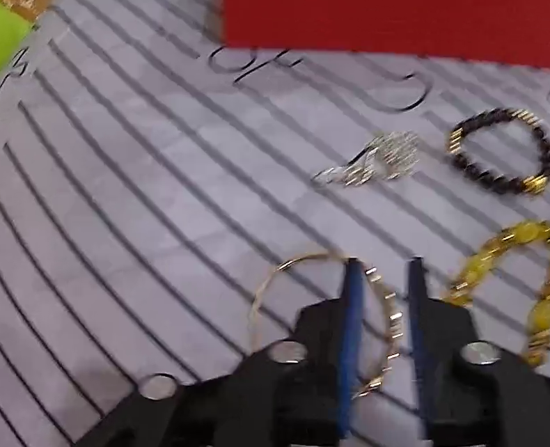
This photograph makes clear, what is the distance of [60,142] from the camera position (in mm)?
191

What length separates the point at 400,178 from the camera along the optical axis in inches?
7.40

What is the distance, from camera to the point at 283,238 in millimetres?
174

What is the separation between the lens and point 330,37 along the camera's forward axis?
21.7 centimetres

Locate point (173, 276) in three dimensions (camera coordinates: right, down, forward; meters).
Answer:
(-0.041, 0.021, 0.166)

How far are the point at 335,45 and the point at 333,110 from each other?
0.046 meters

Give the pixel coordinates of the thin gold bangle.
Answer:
[384, 319]

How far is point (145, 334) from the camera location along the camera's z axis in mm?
155

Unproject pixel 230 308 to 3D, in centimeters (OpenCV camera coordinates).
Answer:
(-1.8, 3.2, 16.1)

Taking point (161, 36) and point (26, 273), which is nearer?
point (26, 273)

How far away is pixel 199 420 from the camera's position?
0.075 metres

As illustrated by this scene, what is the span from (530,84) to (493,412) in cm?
22.9

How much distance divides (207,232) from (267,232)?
0.025 metres

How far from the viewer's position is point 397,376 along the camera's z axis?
147 millimetres

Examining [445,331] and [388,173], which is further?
[388,173]

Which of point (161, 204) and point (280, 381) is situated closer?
point (280, 381)

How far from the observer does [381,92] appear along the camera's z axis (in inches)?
8.34

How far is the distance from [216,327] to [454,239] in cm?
10.6
